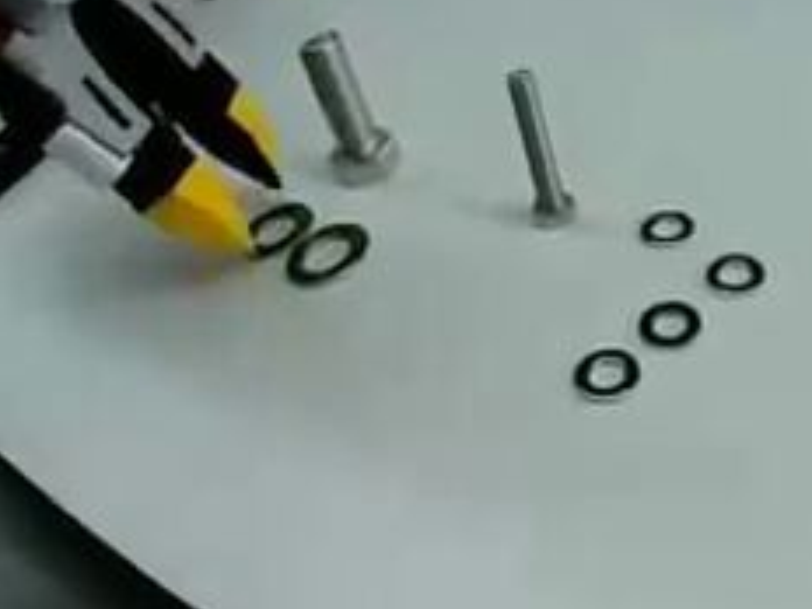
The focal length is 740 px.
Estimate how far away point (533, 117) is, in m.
0.24
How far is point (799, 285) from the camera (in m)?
0.23
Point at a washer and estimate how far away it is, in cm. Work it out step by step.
Pixel: (337, 246)
Opposite edges: (289, 278), (361, 230)
Size in pixels = √((361 - 289)² + (278 - 230)²) = 87 px
Actual size ≈ 3.6 cm
Distance from the camera = focal length · actual size / size in pixels = 740 · 3.6 / 87 = 30.6 cm
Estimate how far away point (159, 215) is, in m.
0.26
